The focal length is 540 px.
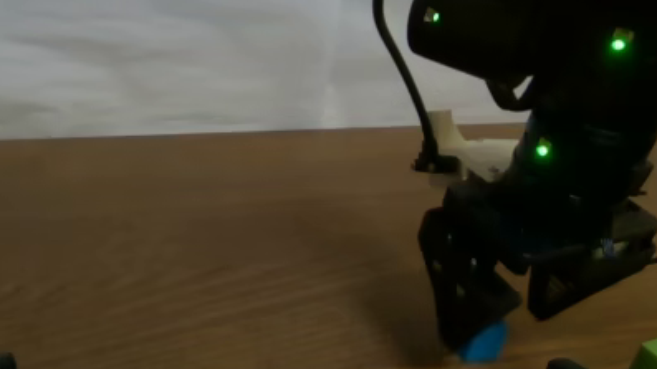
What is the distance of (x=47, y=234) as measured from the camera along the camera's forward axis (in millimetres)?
414

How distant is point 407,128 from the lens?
72.3 centimetres

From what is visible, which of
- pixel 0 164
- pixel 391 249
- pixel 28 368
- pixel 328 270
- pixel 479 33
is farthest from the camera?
pixel 0 164

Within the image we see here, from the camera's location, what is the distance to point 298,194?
52.8 cm

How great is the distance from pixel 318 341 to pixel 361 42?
404 millimetres

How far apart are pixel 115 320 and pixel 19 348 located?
5.9cm

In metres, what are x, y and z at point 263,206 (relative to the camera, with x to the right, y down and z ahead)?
(-0.061, 0.020, 0.499)

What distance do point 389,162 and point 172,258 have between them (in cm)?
29.4

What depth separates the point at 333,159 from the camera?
2.001 feet

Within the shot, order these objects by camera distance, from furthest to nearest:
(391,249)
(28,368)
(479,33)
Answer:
(391,249) > (28,368) > (479,33)

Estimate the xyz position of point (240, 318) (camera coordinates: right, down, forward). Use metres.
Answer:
(-0.060, 0.092, 0.362)

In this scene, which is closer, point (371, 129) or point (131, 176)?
point (131, 176)

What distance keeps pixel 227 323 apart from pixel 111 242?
0.131 m

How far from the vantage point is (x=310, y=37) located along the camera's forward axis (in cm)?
62.3

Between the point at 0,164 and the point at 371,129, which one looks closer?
the point at 0,164

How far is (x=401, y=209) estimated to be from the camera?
52.5cm

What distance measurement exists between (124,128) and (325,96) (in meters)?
0.243

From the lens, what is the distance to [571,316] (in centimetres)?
41.5

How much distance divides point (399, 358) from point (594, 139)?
0.181 m

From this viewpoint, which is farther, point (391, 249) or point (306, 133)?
point (306, 133)

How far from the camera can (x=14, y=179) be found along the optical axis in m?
0.484

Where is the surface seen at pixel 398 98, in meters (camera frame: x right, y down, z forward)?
(0.087, -0.110, 0.704)

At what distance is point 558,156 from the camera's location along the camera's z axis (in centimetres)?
26.4
